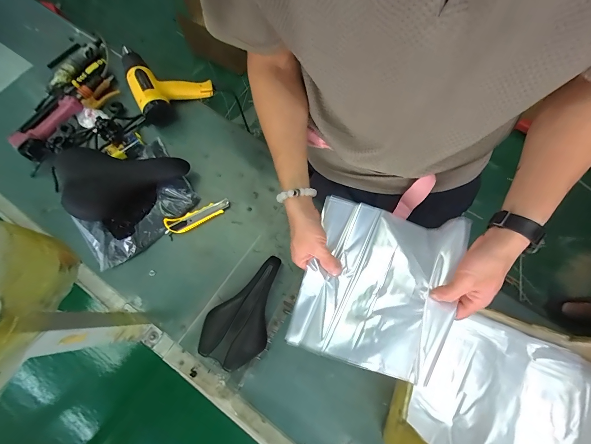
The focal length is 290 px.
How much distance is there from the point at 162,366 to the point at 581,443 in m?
0.997

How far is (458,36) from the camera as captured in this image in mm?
251

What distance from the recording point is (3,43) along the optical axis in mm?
1031

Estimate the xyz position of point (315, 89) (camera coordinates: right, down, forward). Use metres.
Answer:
(0.031, -0.206, 0.443)

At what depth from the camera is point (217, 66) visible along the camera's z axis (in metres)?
1.948

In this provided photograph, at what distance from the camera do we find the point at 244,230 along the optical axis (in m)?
0.684

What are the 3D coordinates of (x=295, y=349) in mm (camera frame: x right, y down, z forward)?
(0, 264, 590)

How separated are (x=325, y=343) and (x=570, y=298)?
5.085 ft

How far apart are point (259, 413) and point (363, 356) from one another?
290 millimetres

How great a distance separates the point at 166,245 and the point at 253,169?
28.0cm

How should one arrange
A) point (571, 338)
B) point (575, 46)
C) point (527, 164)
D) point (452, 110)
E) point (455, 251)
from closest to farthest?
point (575, 46) → point (452, 110) → point (527, 164) → point (455, 251) → point (571, 338)

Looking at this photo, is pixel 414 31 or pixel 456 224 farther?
pixel 456 224

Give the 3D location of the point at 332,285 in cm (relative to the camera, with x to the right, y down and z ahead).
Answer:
(5.9, 10.1, 45.4)

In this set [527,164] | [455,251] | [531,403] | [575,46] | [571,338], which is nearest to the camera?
[575,46]

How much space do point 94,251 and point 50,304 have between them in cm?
31.7

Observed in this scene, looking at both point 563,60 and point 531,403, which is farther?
point 531,403

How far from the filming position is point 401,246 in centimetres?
46.3

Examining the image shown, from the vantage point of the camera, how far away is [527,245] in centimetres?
36.0

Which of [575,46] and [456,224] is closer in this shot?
[575,46]

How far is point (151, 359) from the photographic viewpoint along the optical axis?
0.869m

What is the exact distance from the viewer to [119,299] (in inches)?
25.45

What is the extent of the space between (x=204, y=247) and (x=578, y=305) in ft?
5.410

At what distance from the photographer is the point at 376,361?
16.08 inches
